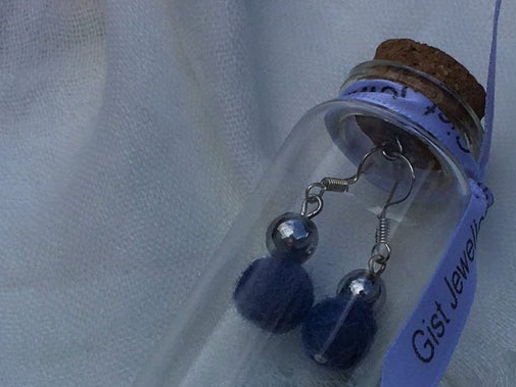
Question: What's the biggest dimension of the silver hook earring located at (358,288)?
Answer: Around 0.03 meters

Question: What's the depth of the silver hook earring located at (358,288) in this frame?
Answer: Around 0.32 meters

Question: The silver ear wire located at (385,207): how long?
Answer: Around 0.02 meters

